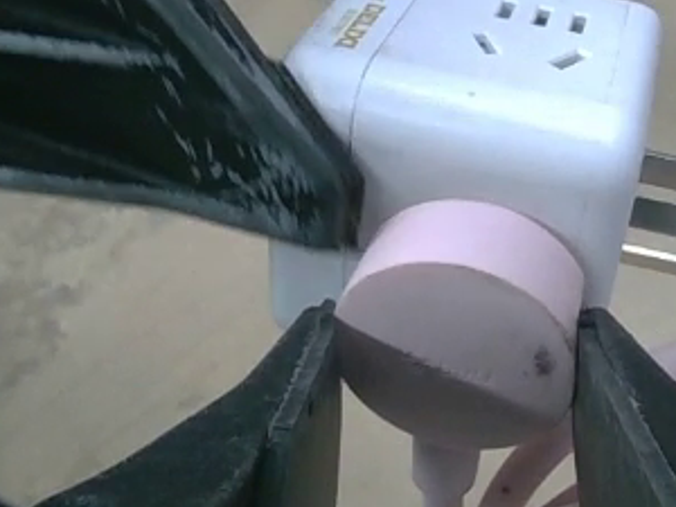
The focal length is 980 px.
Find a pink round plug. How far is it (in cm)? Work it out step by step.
Location: (460, 303)
Edges: (444, 444), (469, 202)
Size in the image = √((469 - 444)² + (444 - 202)²) = 243 px
Actual size ≈ 3.5 cm
Depth = focal length × actual size / size in the image = 980 × 3.5 / 243 = 14.1 cm
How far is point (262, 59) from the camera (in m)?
0.140
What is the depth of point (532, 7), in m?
0.166
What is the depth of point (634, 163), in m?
0.140
